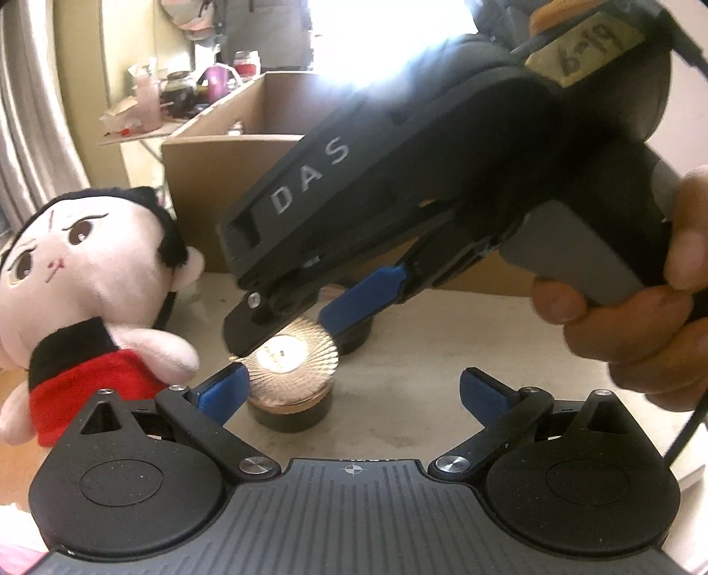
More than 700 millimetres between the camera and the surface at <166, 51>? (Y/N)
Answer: Y
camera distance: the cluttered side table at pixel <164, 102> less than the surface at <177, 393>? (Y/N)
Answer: N
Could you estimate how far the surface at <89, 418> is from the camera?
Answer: ~67 millimetres
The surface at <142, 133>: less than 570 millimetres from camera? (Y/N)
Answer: N
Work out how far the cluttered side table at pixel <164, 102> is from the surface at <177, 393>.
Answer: ~1032 millimetres
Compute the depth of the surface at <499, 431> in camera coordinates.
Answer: ~74 millimetres
